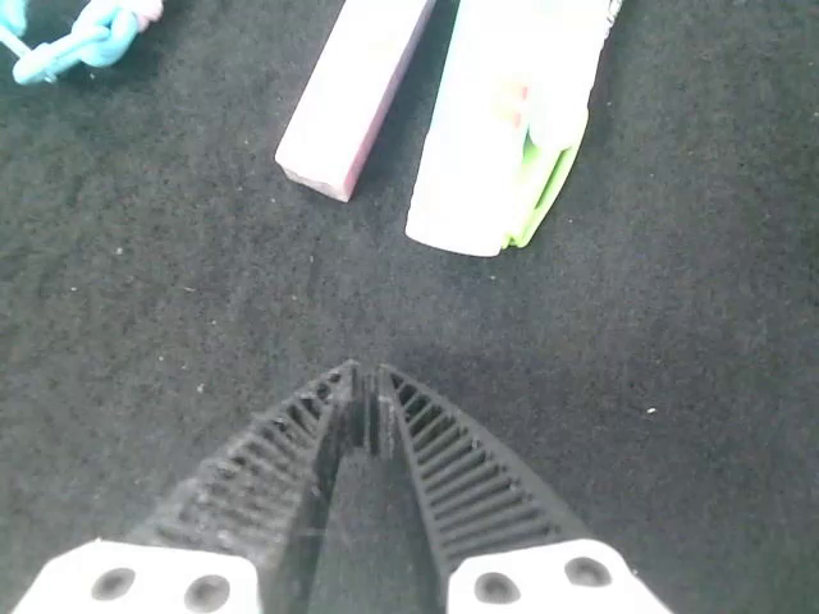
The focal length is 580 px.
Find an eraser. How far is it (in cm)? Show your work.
Location: (358, 90)
Edge pixels: (314, 69), (390, 102)
Size in the image = √((390 - 314)² + (102 - 69)²) = 83 px
Actual size ≈ 2.0 cm
Distance = focal length × actual size / size in the image = 580 × 2.0 / 83 = 14.0 cm
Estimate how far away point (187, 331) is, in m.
0.147
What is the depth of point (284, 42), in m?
0.149
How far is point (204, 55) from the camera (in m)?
0.152
